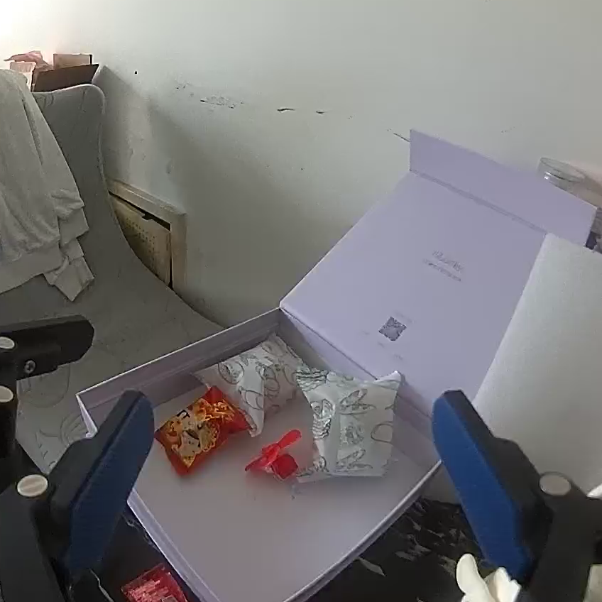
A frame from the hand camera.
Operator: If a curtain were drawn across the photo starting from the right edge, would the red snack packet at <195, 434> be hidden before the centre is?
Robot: no
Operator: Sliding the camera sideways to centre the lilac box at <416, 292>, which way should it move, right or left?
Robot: right
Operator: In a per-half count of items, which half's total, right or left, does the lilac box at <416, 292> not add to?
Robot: left
